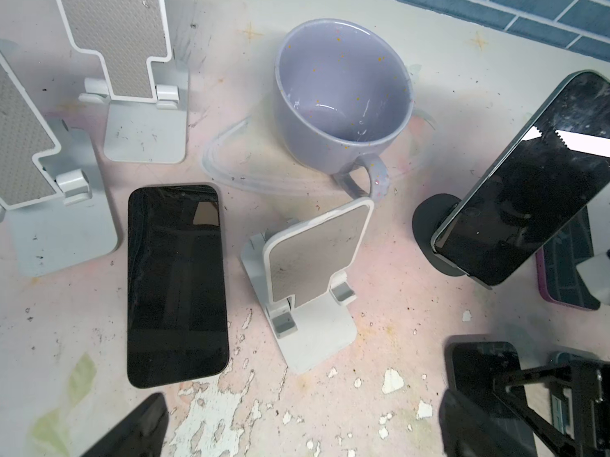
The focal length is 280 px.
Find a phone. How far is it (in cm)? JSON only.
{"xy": [589, 131], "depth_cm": 18.9}
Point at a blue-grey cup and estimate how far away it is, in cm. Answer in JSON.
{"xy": [343, 100], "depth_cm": 28.7}
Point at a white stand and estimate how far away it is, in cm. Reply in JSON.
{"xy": [296, 262], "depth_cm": 15.1}
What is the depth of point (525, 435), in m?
0.247
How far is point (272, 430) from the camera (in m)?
0.213
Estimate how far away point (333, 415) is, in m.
0.225
